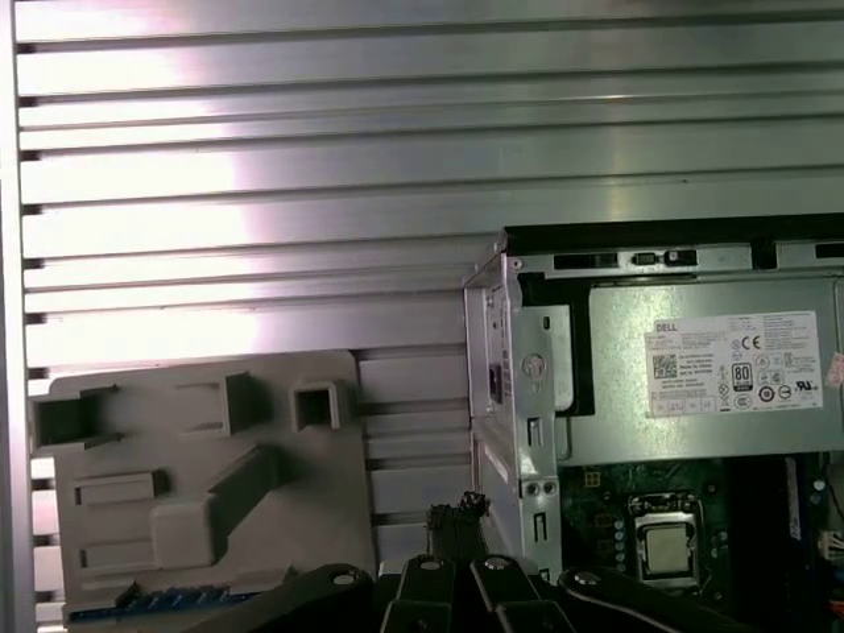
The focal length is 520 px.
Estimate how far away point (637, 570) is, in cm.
35.7
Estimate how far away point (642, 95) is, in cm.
38.7
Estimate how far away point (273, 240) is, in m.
0.380
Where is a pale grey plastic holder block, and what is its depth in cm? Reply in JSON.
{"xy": [194, 438], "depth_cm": 33.5}
